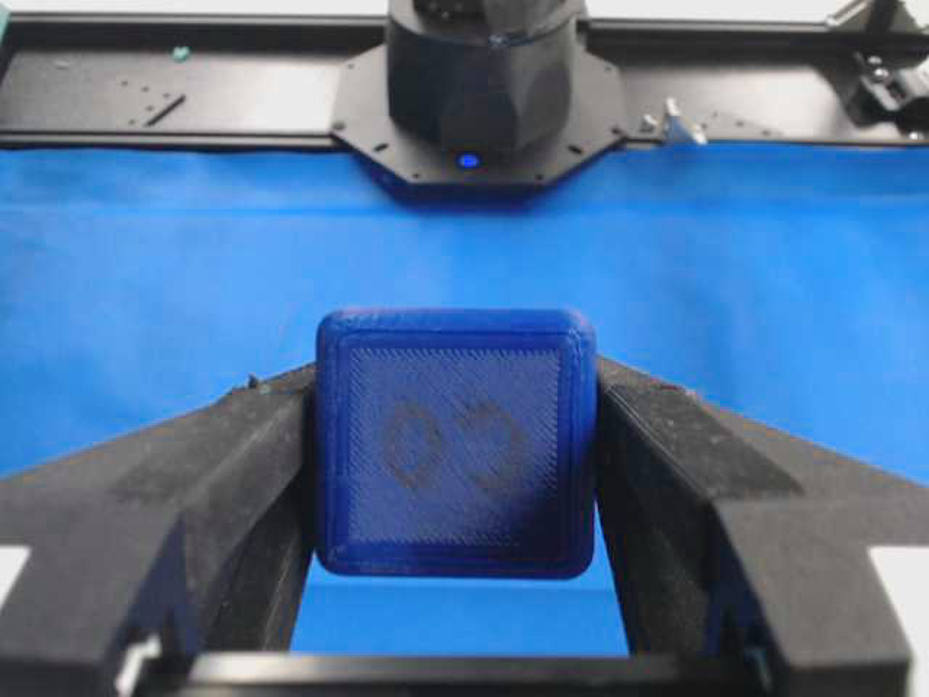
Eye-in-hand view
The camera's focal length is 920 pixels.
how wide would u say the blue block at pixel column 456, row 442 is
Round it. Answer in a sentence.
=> The width of the blue block at pixel column 456, row 442 is 4 centimetres.
